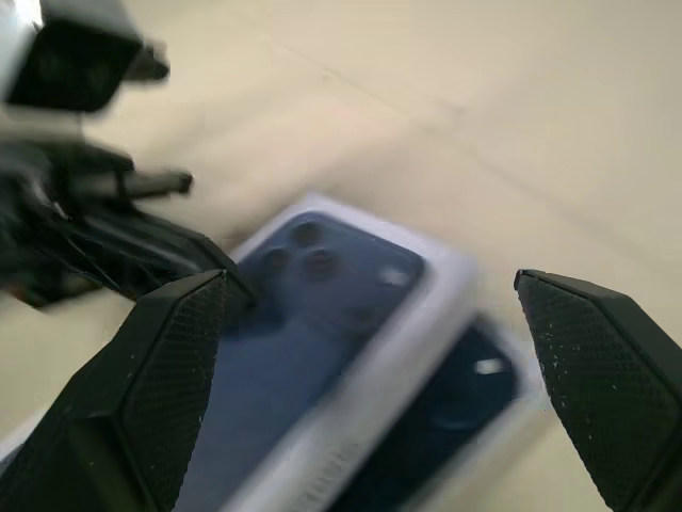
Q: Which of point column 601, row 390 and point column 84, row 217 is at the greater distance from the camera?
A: I'd go with point column 84, row 217.
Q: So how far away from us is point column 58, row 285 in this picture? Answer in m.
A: I'd estimate 0.153 m.
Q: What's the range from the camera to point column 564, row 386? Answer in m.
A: I'd estimate 0.082 m.
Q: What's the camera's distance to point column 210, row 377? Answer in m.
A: It's roughly 0.090 m from the lens.
